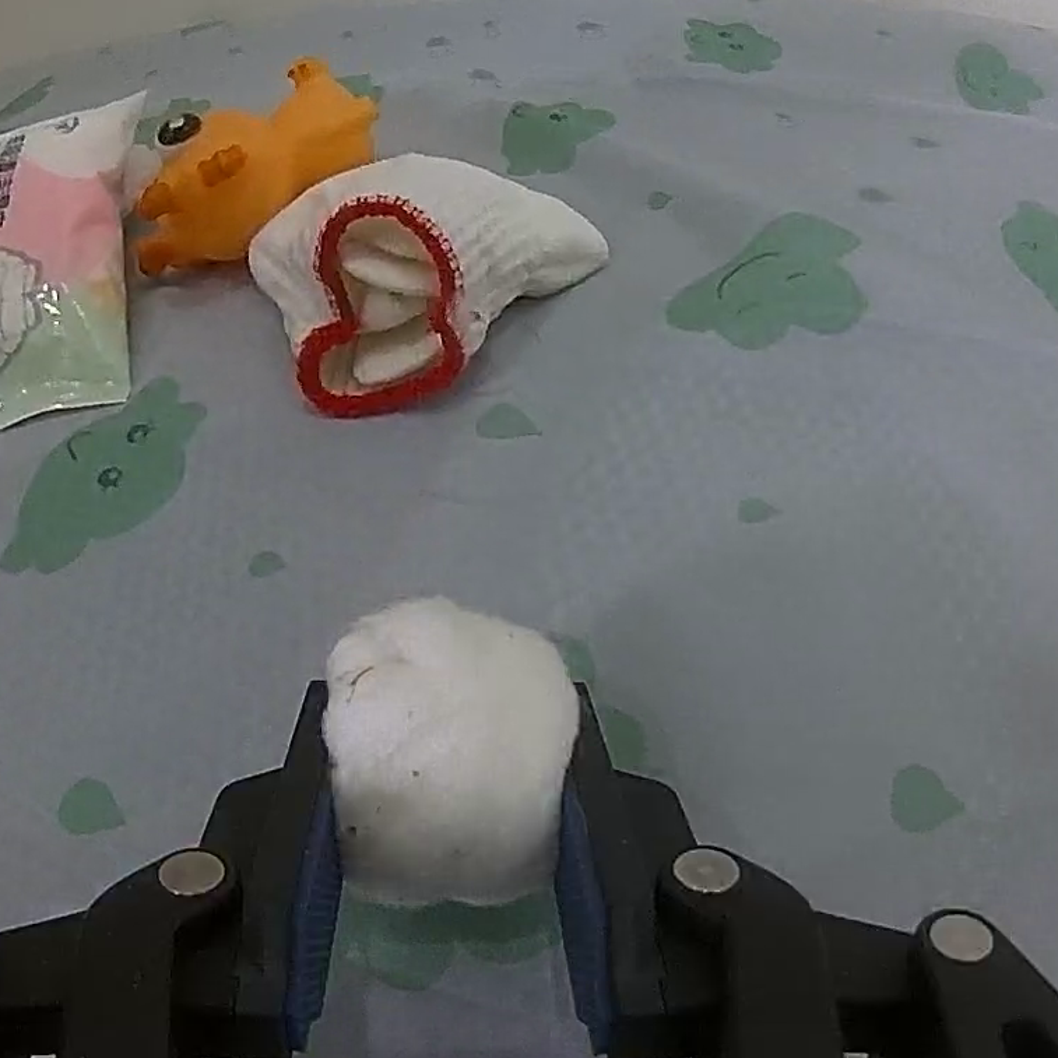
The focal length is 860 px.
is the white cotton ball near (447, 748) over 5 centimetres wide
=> no
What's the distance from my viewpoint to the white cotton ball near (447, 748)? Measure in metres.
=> 0.099 metres
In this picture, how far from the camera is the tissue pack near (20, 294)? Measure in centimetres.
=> 22.3 centimetres
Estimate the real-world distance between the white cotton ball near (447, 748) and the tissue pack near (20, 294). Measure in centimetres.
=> 19.6 centimetres
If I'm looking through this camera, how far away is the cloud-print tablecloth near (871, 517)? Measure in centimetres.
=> 14.8 centimetres
